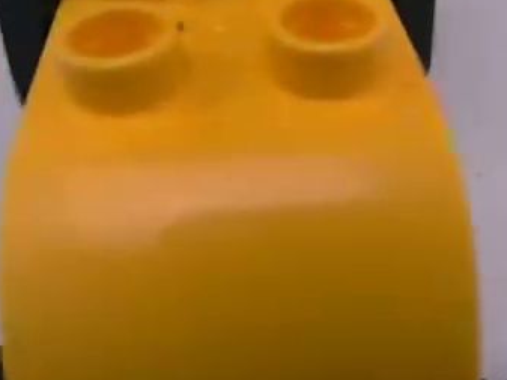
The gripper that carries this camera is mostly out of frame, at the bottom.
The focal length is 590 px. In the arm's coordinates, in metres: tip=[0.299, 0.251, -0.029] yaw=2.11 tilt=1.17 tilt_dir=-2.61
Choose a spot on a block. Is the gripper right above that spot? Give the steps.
Block: at (241, 304)
Spot straight below the gripper: (261, 376)
Gap right in the picture ≈ -0.003 m
Gap up in the picture ≈ -0.017 m (measured parallel to the ground, though from here the point appears above the landing spot)
Picture right, in the arm's axes = (cos(yaw), sin(yaw)) = (cos(2.11), sin(2.11)) = (-0.513, 0.858)
Picture up, in the arm's axes = (-sin(yaw), cos(yaw)) = (-0.858, -0.513)
Move = gap right × picture right + gap up × picture up = -0.003 × (-0.513, 0.858) + (-0.017) × (-0.858, -0.513) = (0.016, 0.006) m
New position = tip + move = (0.299, 0.251) + (0.016, 0.006) = (0.315, 0.257) m
Distance to move = √(0.016² + 0.006²) = 0.017 m
Lined up (within 0.02 m)? 0.017 < 0.02, so yes
